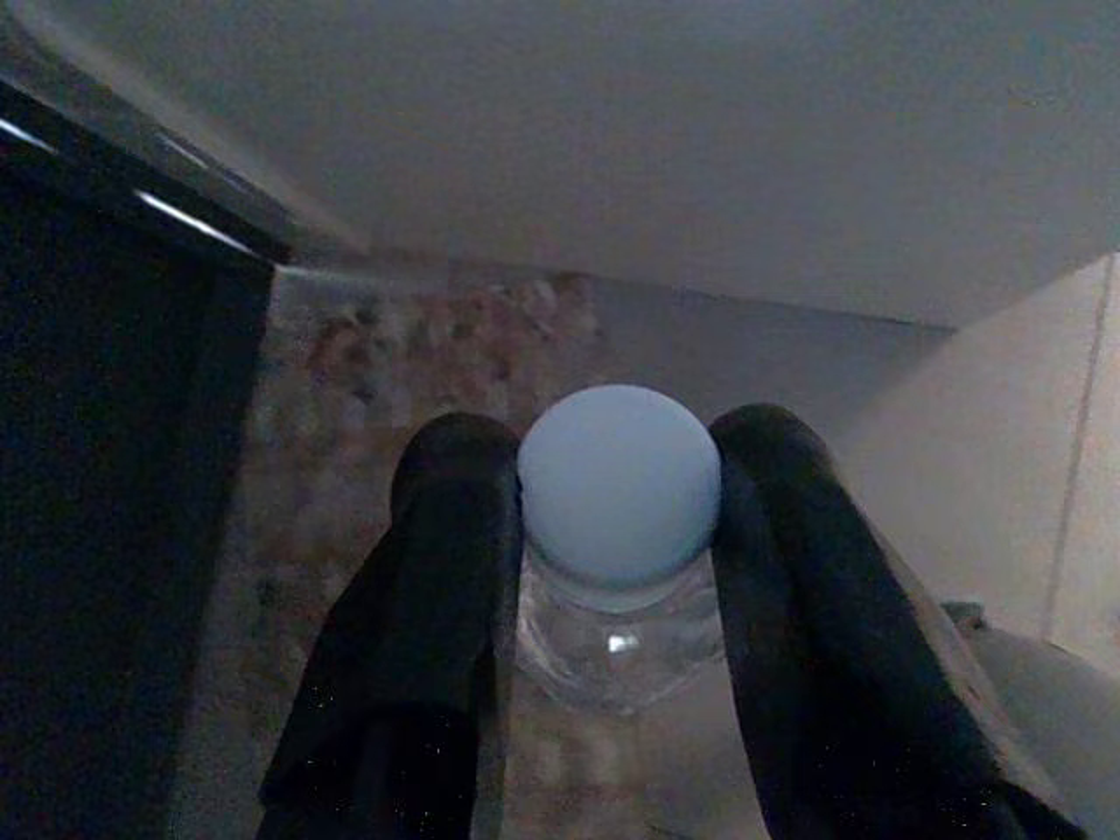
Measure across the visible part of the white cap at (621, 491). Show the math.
True size ≈ 2.9 cm
Edge pixels: (610, 385), (635, 608)
Size in the image = √((635 - 610)² + (608 - 385)²) = 224 px
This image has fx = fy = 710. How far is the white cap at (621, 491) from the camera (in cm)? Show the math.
Distance = focal length · true size / size in the image = 710 · 2.9 / 224 = 9.2 cm
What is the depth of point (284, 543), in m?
0.684
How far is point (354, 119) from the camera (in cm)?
40.4
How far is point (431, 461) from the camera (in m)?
0.081
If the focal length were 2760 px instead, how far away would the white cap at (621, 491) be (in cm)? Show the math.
Distance = focal length · true size / size in the image = 2760 · 2.9 / 224 = 35.7 cm
